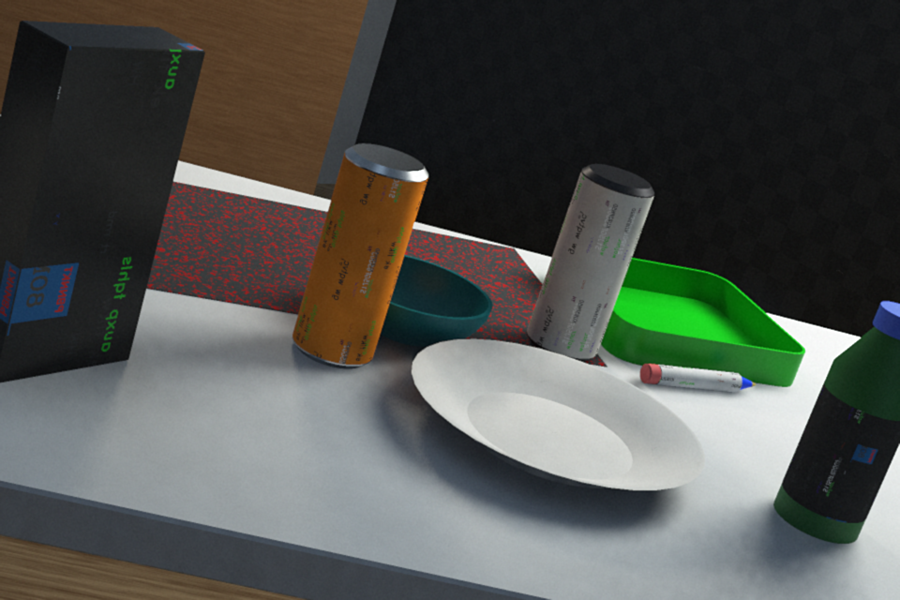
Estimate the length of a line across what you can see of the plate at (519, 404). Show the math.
Actual size ~ 18.7 cm
Edges: (412, 369), (703, 466)
Apparent size = sqrt((703 - 412)**2 + (466 - 369)**2) = 307 px
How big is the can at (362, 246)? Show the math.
Actual size ~ 13.9 cm
Edges: (328, 365), (391, 148)
Apparent size = sqrt((391 - 328)**2 + (365 - 148)**2) = 226 px
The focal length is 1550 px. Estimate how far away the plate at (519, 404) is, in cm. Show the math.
Depth = focal length * actual size / apparent size = 1550 * 18.7 / 307 = 94.4 cm
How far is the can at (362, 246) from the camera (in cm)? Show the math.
Depth = focal length * actual size / apparent size = 1550 * 13.9 / 226 = 95.3 cm
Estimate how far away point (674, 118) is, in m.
3.64
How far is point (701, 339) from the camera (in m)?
1.15
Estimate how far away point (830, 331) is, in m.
1.37
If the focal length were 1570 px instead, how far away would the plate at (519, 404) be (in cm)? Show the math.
Depth = focal length * actual size / apparent size = 1570 * 18.7 / 307 = 95.6 cm
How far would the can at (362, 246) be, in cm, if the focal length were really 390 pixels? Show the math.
Depth = focal length * actual size / apparent size = 390 * 13.9 / 226 = 24.0 cm
